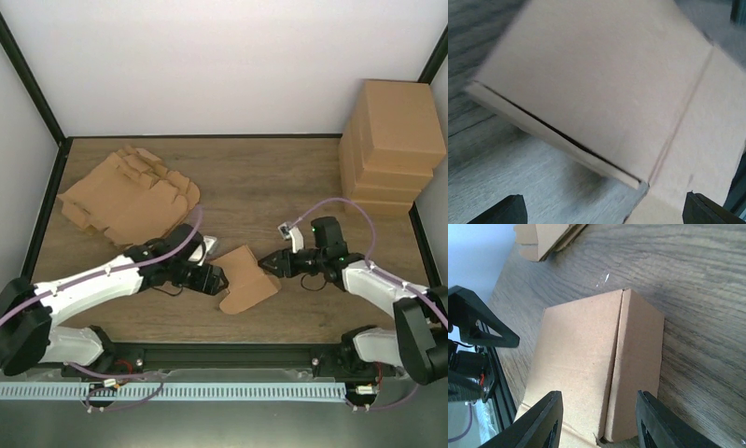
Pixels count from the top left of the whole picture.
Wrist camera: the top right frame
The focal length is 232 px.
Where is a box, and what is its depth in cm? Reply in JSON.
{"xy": [607, 91], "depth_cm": 12.1}
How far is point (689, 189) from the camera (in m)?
0.142
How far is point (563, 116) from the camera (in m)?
0.110
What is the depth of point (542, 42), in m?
0.107
